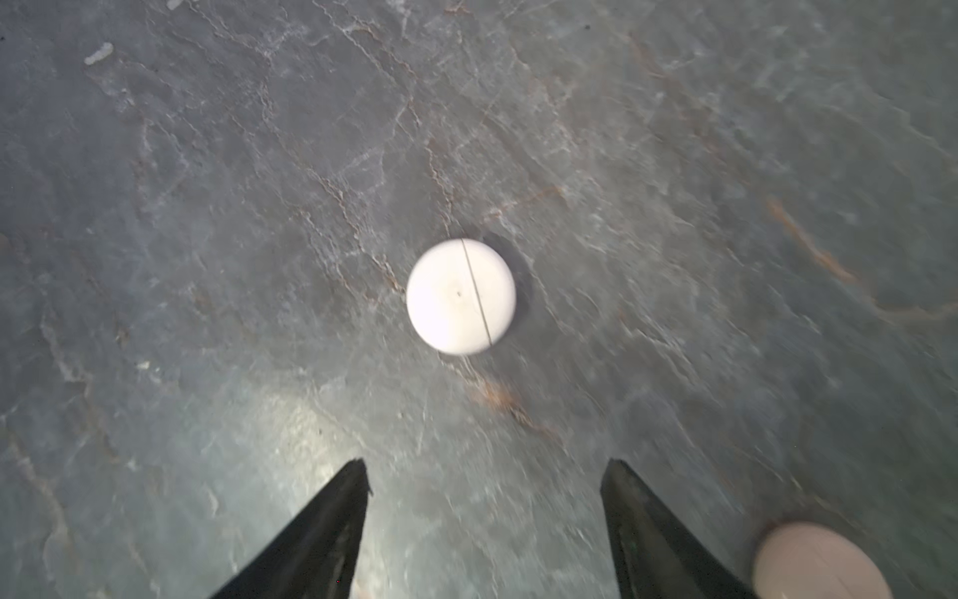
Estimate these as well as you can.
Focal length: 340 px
Planning a pinch grasp on the closed white charging case at (462, 296): how wide is it? Answer: approx. 2.0 inches
In this picture, how far from the camera is the bench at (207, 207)? Answer: approx. 6.8 inches
How far are the pinkish case at (819, 563) and the bench from each other? Answer: approx. 12.6 inches
